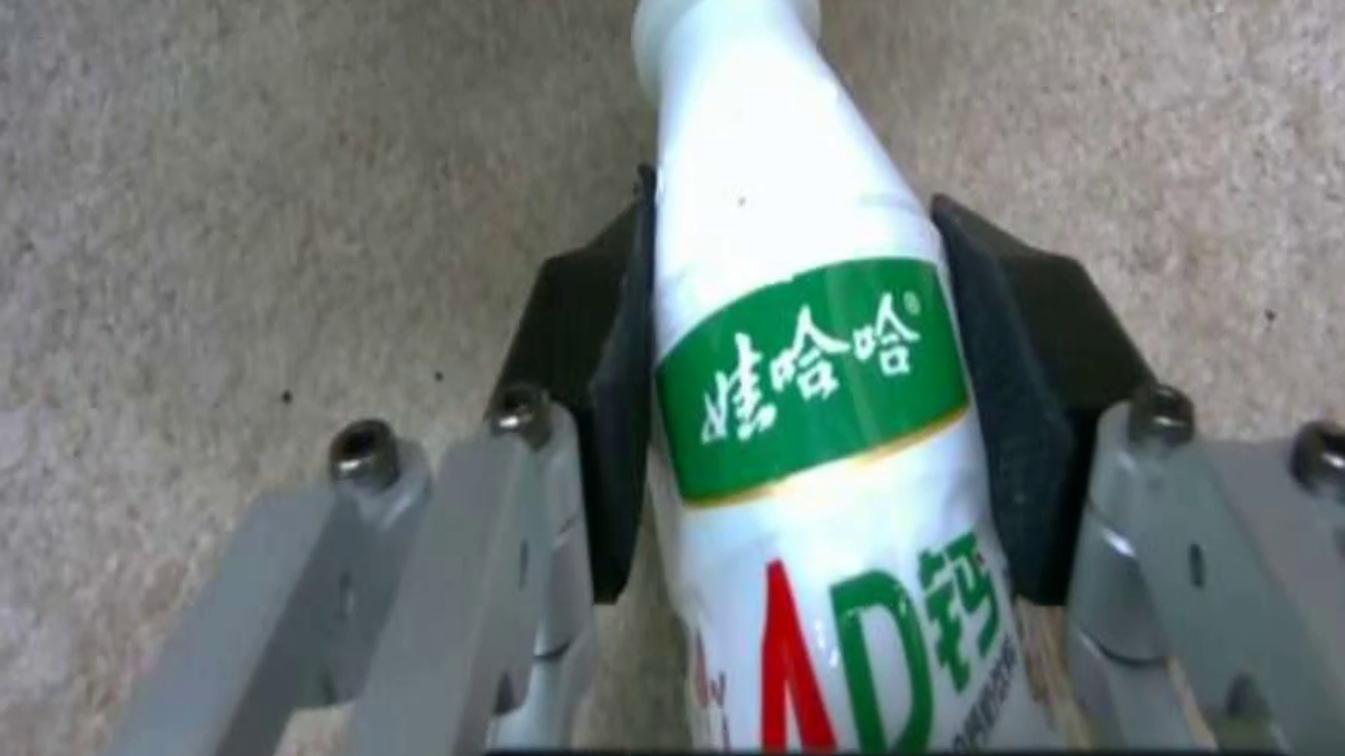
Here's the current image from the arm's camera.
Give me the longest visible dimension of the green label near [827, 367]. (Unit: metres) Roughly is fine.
I'd guess 0.04 metres.
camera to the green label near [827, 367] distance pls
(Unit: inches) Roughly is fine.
It's about 4 inches away.
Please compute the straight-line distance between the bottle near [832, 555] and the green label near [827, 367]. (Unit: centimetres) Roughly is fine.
About 2 centimetres.
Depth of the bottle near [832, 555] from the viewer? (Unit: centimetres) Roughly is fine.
It's 9 centimetres away.
